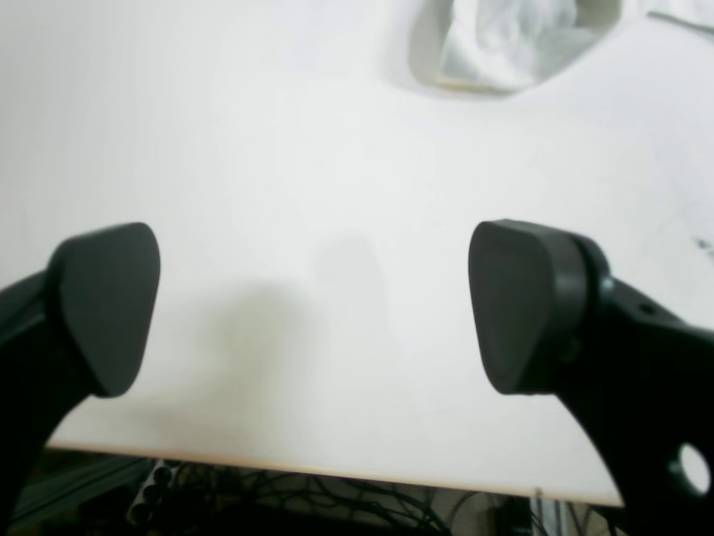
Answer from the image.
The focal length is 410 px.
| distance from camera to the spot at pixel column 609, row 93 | 18.4 cm |
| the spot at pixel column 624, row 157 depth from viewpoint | 17.7 cm |
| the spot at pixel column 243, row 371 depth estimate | 18.1 cm |
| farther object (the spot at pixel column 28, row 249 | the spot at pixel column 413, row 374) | The spot at pixel column 28, row 249 |
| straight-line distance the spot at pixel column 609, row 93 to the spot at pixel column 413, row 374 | 14.8 cm |
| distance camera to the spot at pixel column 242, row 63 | 22.0 cm |
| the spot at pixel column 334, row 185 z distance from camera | 19.5 cm |
